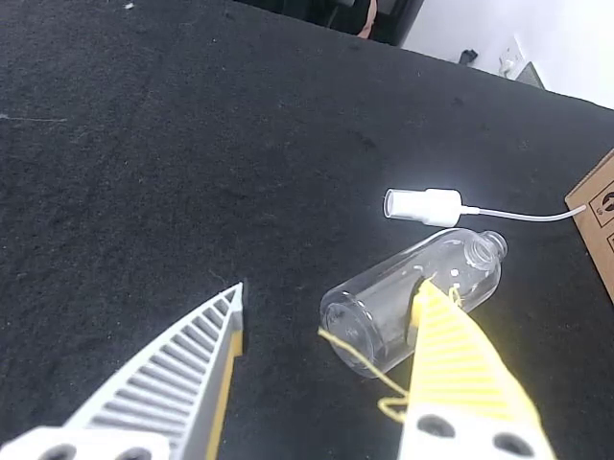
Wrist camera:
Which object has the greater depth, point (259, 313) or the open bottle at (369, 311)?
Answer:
point (259, 313)
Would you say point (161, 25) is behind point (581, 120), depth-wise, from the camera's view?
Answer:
no
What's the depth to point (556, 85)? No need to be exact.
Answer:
approximately 120 centimeters
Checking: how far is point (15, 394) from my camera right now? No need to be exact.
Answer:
approximately 16 centimeters
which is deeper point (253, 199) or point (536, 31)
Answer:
point (536, 31)
